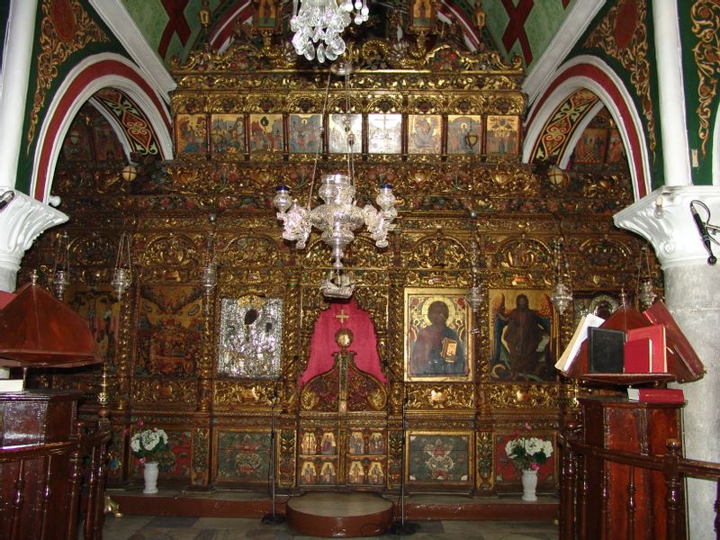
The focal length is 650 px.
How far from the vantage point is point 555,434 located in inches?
314

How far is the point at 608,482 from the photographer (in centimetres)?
439

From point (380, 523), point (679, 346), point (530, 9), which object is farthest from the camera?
point (530, 9)

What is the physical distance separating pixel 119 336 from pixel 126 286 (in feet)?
2.22

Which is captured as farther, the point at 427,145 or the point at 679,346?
the point at 427,145

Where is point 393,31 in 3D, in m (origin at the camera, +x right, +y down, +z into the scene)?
(0.44, -3.15, 8.56)

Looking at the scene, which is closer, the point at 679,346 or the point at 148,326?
the point at 679,346

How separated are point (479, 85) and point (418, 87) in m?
0.78

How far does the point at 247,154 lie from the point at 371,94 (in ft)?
5.93

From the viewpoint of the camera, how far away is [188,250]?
330 inches

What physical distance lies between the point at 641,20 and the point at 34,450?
6.12m

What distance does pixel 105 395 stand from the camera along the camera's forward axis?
7812 millimetres

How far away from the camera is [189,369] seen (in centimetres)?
818

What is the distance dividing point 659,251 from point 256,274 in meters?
4.69

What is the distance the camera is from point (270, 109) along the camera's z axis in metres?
8.45

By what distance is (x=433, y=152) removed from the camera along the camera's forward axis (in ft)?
28.2

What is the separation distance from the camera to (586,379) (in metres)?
5.03

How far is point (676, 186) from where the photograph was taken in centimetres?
553

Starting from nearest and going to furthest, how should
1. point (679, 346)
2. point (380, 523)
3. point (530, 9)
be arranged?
point (679, 346) < point (380, 523) < point (530, 9)

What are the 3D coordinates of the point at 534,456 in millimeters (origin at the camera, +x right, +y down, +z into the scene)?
(2066, 2216, 7719)

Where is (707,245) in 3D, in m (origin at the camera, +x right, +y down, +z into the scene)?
(2.90, -0.21, 5.42)

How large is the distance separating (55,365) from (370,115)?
16.6ft
